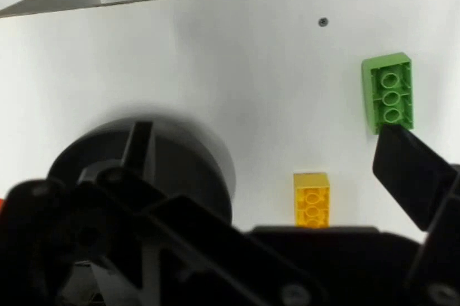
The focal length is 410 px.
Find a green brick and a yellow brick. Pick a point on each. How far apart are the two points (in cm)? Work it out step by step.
Green brick: at (386, 68), depth ≈ 34.0 cm
Yellow brick: at (312, 189), depth ≈ 39.3 cm
Difference in the image plane ≈ 11.8 cm
Depth difference = 39.3 − 34.0 = 5.3 cm
Distance = √(difference in the image plane² + depth difference²) = √(11.8² + 5.3²) = 12.9 cm
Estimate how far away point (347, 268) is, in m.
0.08
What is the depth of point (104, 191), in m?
0.11
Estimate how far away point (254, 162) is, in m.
0.40
